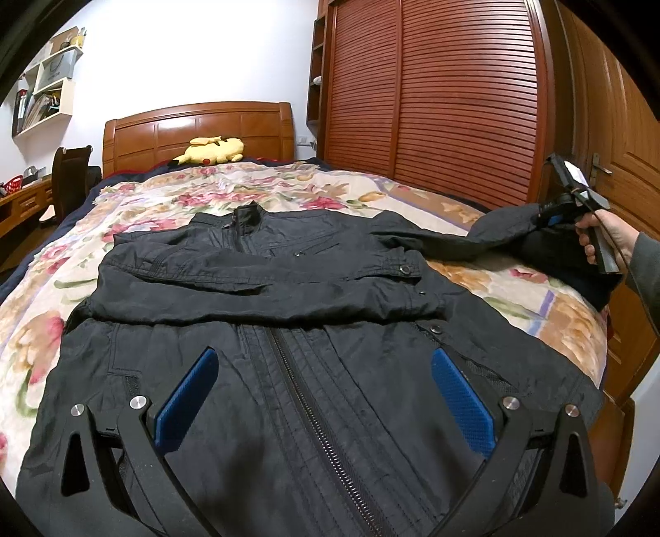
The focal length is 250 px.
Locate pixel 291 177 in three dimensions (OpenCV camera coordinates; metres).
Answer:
(-0.147, -0.454, 1.083)

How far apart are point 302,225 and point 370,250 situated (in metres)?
0.15

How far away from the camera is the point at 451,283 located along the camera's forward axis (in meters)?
0.32

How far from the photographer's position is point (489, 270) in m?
0.39

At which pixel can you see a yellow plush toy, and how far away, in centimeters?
[212, 150], 123.6 centimeters

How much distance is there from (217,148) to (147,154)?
1.572ft

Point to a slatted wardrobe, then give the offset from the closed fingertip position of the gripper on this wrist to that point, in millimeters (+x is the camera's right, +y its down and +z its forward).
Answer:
(433, 91), offset (416, -744, 583)

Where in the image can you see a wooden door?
(627, 174)

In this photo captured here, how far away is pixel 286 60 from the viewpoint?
4.330ft

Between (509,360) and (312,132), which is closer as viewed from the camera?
(509,360)

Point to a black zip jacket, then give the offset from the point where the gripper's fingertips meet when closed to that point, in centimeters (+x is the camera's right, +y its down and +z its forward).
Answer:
[288, 298], offset (-3.7, -1.4, 13.7)

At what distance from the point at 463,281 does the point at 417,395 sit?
254mm

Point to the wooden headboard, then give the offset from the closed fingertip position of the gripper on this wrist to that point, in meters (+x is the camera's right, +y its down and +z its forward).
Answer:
(198, 128), offset (-0.789, -0.977, 1.139)

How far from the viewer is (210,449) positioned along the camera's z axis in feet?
0.39

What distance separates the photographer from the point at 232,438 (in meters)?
0.13

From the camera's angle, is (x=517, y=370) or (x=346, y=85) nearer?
(x=517, y=370)

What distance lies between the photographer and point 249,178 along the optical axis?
104.3 cm

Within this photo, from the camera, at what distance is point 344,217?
52.5 cm

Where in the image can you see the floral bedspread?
[173, 193]

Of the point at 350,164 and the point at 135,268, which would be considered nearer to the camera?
the point at 135,268

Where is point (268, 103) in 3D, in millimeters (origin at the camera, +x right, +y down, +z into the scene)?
(-376, -1195, 1427)

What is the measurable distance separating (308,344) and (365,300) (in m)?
0.07

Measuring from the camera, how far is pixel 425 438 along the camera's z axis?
13.0cm
